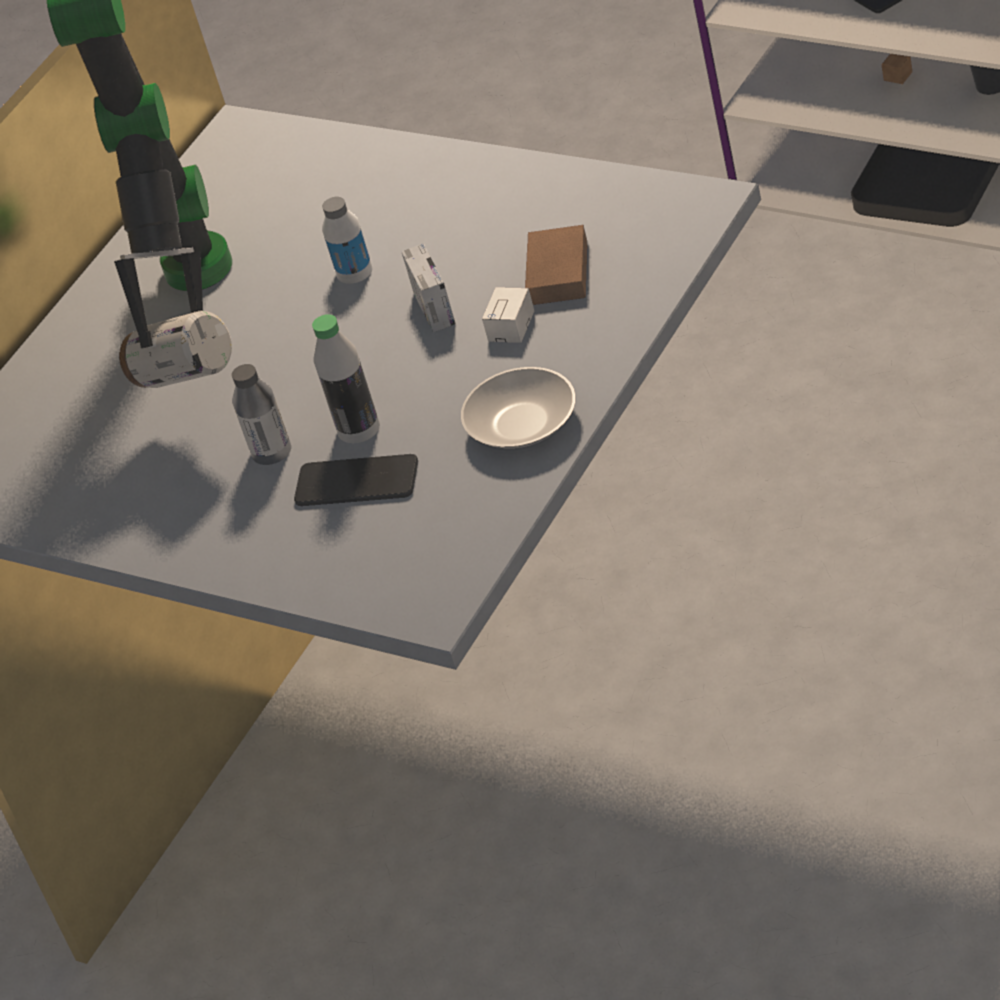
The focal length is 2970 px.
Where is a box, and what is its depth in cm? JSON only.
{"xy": [508, 315], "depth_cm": 365.8}
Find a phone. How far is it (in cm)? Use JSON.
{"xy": [356, 480], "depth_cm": 354.2}
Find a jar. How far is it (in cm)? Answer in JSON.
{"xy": [177, 351], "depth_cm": 354.5}
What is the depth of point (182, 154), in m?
4.138
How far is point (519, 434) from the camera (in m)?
3.547
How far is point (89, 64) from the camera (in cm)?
352.7
